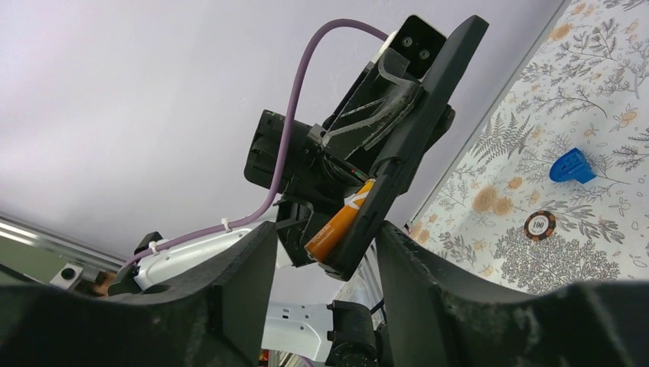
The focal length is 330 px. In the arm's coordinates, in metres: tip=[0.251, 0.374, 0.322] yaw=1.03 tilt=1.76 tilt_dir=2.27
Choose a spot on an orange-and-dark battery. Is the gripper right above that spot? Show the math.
Orange-and-dark battery: pixel (325, 240)
Going straight down, the gripper lands: below the image
Gap right in the image ≈ 0.002 m
Gap up in the image ≈ -0.013 m, after correcting for the viewing angle (in raw pixels, the point is above the landing spot)
Image right, in the arm's axes = (cos(yaw), sin(yaw)) = (cos(1.03), sin(1.03)) = (0.515, 0.857)
Image up, in the arm's axes = (-sin(yaw), cos(yaw)) = (-0.857, 0.515)
Move = gap right × image right + gap up × image up = 0.002 × (0.515, 0.857) + (-0.013) × (-0.857, 0.515) = (0.012, -0.005) m
New position = tip + move = (0.251, 0.374) + (0.012, -0.005) = (0.263, 0.369) m
Length of the move = √(0.012² + (-0.005)²) = 0.013 m
Lined up (within 0.02 m)? 0.013 < 0.02, so yes
